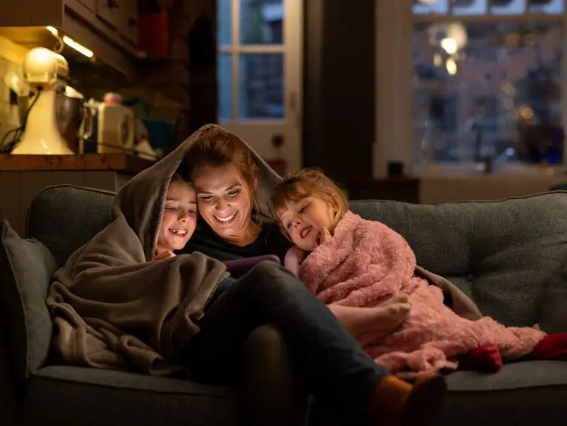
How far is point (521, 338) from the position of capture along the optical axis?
71.9 inches

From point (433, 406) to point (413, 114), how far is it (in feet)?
10.7

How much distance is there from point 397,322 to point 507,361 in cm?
29

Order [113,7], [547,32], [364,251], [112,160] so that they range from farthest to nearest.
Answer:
1. [547,32]
2. [113,7]
3. [112,160]
4. [364,251]

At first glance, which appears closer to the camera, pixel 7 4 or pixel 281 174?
pixel 7 4

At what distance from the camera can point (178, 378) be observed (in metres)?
1.69

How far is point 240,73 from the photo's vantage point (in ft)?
15.1

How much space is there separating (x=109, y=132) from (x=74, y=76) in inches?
31.7

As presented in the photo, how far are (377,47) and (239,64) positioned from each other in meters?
0.81

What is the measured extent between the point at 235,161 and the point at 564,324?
0.93m

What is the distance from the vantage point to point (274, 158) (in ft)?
14.8

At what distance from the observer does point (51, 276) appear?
6.43 feet

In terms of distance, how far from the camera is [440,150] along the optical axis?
4.60 metres

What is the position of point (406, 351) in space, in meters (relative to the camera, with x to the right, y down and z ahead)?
(0.27, 0.31, 1.75)

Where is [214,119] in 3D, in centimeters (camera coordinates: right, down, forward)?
(-40, -54, 456)

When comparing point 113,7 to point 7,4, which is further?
point 113,7

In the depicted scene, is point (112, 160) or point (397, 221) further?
point (112, 160)

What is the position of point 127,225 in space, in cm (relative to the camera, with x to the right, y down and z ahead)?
(-39, 3, 197)

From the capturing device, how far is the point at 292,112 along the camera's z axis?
15.0 ft

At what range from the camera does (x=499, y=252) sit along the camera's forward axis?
7.18 feet

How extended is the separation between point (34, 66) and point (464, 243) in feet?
6.11

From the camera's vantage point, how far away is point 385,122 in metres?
4.46

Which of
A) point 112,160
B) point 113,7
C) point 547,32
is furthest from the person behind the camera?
point 547,32
